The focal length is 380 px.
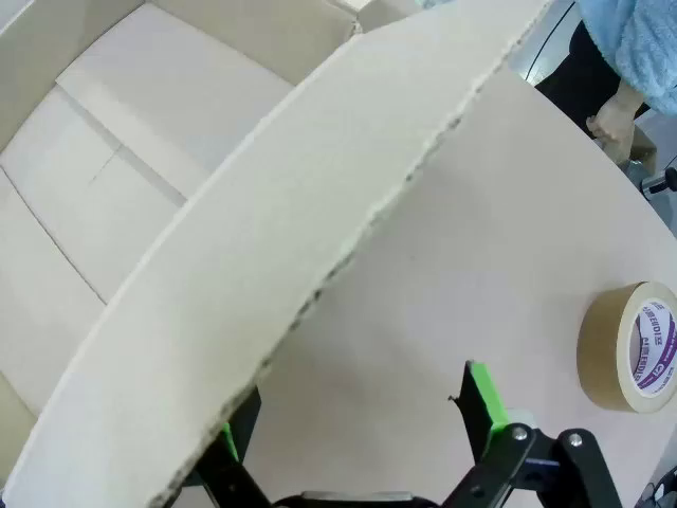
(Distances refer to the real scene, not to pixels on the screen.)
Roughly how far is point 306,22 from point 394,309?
202 millimetres

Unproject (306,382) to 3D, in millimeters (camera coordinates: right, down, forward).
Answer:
(-22, 81, 246)

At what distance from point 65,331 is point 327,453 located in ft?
0.70

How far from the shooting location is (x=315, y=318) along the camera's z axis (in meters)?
0.25

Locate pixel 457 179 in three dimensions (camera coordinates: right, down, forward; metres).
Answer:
(0.093, -0.065, 0.282)

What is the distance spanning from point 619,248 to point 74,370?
0.42 m

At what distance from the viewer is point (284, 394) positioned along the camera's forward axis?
24.3cm

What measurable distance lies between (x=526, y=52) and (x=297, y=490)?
1.90 m

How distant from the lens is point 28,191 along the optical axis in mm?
243

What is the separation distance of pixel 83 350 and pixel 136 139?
0.19m

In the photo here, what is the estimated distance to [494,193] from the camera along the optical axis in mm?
284

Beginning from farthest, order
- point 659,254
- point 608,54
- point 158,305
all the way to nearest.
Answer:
point 608,54
point 659,254
point 158,305

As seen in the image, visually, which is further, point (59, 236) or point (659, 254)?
point (659, 254)

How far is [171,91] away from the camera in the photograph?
269 mm

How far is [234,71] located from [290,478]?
0.32 meters

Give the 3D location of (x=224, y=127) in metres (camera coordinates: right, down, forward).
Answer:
(-0.088, -0.103, 0.268)

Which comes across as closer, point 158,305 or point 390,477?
point 158,305

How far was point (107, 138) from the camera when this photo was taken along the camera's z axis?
0.847 ft

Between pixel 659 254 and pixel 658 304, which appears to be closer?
pixel 658 304

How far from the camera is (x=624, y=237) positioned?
29.4cm

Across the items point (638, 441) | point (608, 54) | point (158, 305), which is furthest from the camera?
point (608, 54)

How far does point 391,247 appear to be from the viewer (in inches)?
10.53

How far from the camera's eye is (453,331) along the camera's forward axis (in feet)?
0.86
